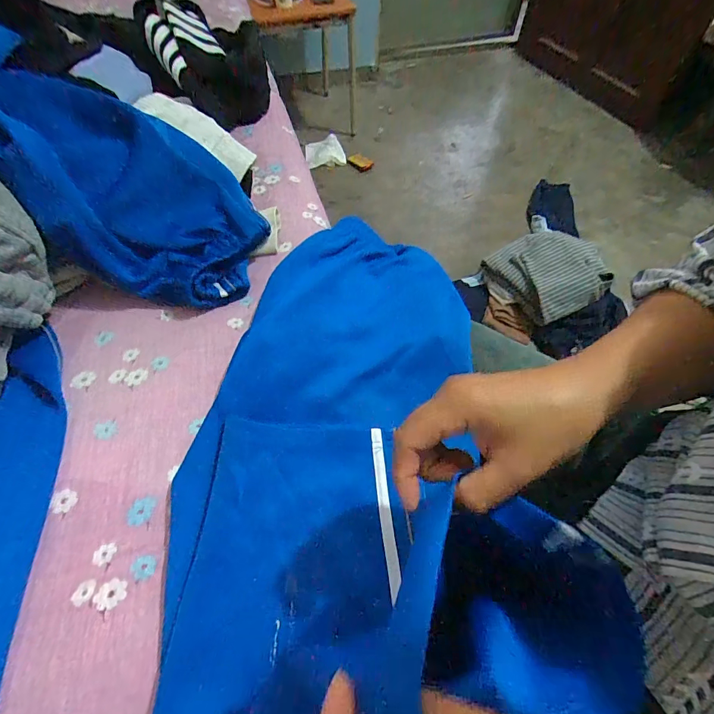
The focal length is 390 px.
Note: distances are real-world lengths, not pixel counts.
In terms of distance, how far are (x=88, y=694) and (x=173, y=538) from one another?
0.116 m

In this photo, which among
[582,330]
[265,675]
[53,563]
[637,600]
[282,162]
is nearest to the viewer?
[637,600]

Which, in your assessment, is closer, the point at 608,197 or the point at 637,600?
the point at 637,600

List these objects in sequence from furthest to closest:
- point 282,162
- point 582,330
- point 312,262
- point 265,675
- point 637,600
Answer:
point 582,330 → point 282,162 → point 312,262 → point 265,675 → point 637,600

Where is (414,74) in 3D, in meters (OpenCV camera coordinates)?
(0.286, -1.408, 1.946)

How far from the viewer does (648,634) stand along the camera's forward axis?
0.811ft

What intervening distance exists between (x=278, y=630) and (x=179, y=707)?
0.265 feet

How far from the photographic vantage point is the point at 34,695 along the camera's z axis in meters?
0.301

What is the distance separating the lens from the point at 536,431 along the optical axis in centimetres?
22.1

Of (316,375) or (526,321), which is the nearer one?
(316,375)

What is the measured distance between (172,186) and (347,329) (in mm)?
290

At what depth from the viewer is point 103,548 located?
0.353 m

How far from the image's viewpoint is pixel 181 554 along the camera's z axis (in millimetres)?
347

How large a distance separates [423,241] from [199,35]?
2.917ft

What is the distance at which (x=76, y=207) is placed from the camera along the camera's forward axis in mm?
449

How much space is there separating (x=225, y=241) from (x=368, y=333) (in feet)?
0.753

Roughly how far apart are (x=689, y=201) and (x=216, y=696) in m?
1.906

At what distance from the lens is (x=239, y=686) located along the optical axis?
0.296 metres

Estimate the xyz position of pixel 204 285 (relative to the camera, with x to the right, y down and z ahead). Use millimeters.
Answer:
(-195, -92, 500)

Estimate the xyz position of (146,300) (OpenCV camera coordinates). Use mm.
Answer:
(-277, -74, 513)

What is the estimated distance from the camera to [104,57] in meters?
0.623

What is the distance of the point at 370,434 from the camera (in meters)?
0.411

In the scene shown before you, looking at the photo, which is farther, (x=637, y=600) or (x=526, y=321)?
(x=526, y=321)
